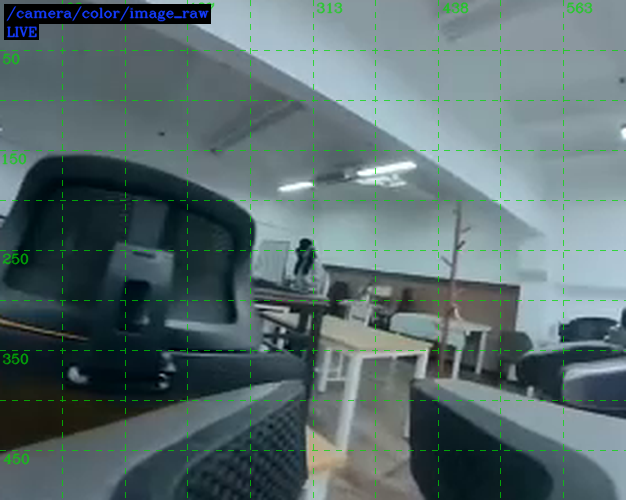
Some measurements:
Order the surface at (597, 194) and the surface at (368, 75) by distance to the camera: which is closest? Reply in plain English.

For the surface at (597, 194) versus the surface at (368, 75), closer to the camera is the surface at (368, 75).

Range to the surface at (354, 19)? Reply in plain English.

The surface at (354, 19) lies at roughly 212 cm from the camera.

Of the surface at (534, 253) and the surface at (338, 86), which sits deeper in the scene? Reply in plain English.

From the camera's viewpoint, the farther of the surface at (534, 253) and the surface at (338, 86) is the surface at (534, 253).

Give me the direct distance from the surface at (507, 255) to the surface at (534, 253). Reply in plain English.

The distance separating the surface at (507, 255) and the surface at (534, 253) is roughly 40 cm.

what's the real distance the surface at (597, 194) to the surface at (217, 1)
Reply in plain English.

The distance separating the surface at (597, 194) and the surface at (217, 1) is roughly 476 cm.

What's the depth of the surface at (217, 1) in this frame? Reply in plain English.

The surface at (217, 1) has a depth from the camera of 152 cm.

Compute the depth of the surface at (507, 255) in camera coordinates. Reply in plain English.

The scene depth at the surface at (507, 255) is 442 cm.

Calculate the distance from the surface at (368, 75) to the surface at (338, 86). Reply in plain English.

The distance from the surface at (368, 75) to the surface at (338, 86) is 33 cm.

